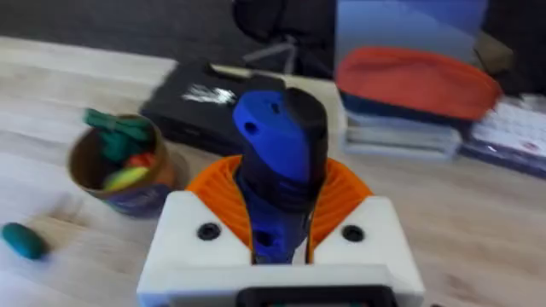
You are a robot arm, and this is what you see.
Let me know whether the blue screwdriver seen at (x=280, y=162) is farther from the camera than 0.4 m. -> No.
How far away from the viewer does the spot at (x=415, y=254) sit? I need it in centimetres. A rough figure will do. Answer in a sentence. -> In camera coordinates, the spot at (x=415, y=254) has a depth of 44 cm.
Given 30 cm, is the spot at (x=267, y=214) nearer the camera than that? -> Yes.
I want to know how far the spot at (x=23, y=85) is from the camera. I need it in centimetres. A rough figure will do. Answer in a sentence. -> The camera is separated from the spot at (x=23, y=85) by 70 cm.
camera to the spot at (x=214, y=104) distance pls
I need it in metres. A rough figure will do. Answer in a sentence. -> The distance between the lens and the spot at (x=214, y=104) is 0.55 m.
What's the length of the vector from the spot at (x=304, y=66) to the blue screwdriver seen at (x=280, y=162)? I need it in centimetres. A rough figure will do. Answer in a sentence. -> The segment joining the spot at (x=304, y=66) and the blue screwdriver seen at (x=280, y=162) has a length of 177 cm.
